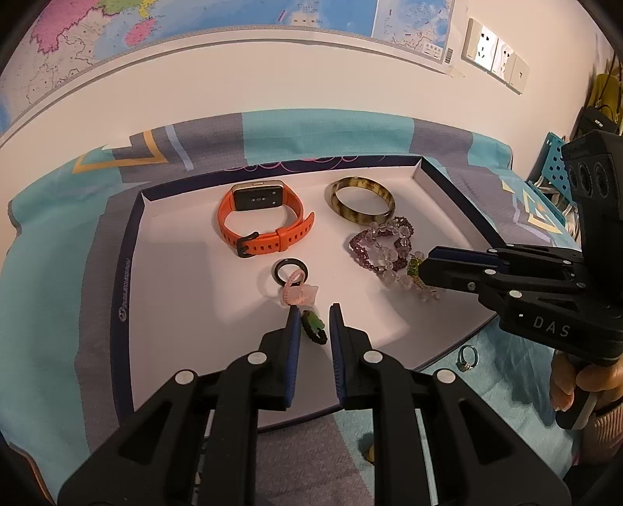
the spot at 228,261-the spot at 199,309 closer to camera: The spot at 199,309
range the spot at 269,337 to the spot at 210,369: 5.2 cm
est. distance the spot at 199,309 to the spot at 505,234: 32.6 cm
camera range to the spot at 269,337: 9.6 cm
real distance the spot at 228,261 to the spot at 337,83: 25.8 cm
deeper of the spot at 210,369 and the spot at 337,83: The spot at 337,83
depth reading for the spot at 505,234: 22.4 cm
